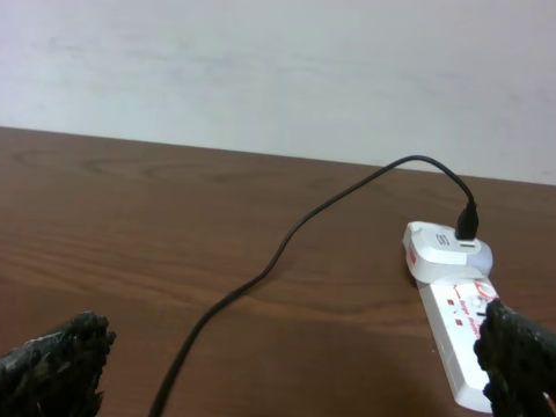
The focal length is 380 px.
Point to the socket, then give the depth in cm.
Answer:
(452, 313), 30.7 cm

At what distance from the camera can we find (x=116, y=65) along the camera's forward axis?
0.583 meters

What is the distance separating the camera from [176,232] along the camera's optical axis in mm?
425

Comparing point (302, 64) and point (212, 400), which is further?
point (302, 64)

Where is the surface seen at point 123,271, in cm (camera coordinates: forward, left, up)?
(36.6, 15.0, -6.1)

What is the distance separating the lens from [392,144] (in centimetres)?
60.1

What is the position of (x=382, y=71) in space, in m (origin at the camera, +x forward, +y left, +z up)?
(0.547, -0.154, 0.201)

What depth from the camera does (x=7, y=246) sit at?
0.393 metres

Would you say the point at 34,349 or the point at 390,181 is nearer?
the point at 34,349

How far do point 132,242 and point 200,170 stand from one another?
0.187m

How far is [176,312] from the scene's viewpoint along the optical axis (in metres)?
0.325

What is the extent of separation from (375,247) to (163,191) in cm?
28.4

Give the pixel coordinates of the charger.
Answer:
(299, 226)

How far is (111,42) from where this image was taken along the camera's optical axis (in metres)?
0.565

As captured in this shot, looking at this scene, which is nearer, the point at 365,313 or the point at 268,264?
the point at 365,313

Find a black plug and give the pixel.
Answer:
[466, 220]

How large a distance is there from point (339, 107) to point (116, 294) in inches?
16.29

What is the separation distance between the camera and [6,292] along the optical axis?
336 millimetres

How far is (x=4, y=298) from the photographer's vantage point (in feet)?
1.085

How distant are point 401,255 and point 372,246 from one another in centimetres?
3.2
